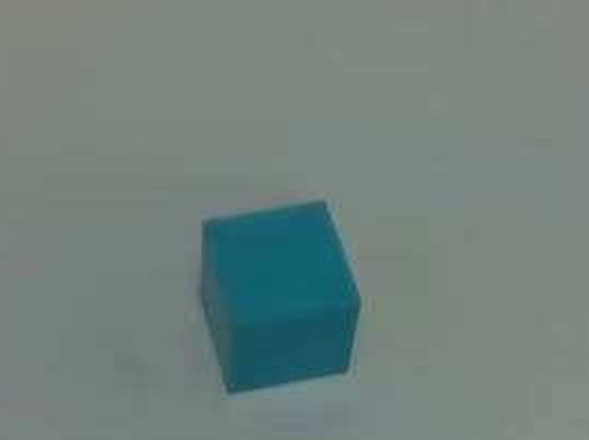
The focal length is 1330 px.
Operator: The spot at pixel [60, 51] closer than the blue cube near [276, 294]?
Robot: nope
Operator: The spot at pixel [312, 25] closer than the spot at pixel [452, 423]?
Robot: nope
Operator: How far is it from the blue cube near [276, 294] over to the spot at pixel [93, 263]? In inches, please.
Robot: 3.2 inches
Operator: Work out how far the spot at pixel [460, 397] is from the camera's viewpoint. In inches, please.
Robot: 17.0 inches
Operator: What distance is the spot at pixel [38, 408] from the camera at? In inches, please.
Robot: 16.3 inches
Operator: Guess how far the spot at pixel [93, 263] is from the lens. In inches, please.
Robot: 17.8 inches
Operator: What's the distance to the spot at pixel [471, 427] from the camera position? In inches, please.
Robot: 16.7 inches
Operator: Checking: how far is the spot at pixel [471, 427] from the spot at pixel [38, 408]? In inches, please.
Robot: 5.4 inches
